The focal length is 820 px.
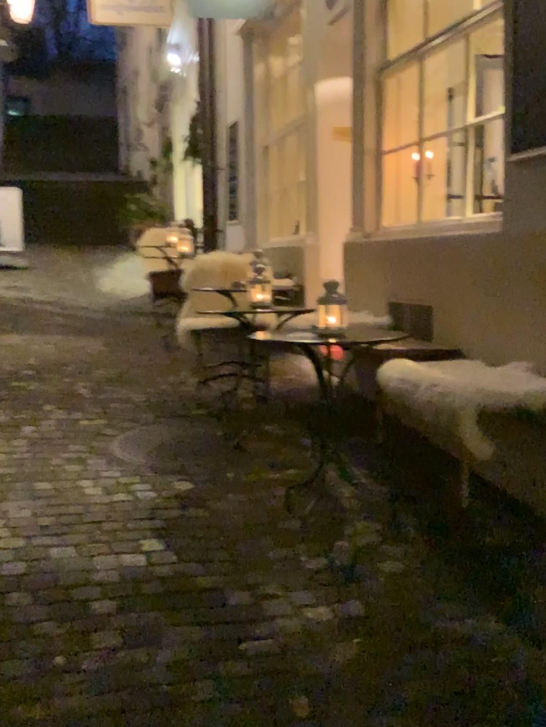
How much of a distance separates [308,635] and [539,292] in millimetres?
1581

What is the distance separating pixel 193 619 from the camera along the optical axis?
98.9 inches

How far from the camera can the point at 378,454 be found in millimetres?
3947

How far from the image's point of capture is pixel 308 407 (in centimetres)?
477

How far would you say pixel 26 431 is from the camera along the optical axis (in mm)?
4219

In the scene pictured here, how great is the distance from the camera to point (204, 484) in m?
3.64

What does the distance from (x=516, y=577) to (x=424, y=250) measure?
1897 mm

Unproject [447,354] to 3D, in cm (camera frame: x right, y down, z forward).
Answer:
(84, -5, 398)

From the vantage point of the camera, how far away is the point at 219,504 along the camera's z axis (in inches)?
135

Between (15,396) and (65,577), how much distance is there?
2322 millimetres

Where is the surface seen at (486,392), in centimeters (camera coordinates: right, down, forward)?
(77, 11, 299)

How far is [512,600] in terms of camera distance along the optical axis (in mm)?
2614

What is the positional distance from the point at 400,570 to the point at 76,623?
3.61 feet

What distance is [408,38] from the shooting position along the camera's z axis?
4644mm

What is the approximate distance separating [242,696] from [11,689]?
1.94 feet

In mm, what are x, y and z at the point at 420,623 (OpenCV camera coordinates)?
(443, 785, 2513)

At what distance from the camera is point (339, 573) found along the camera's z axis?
284 cm
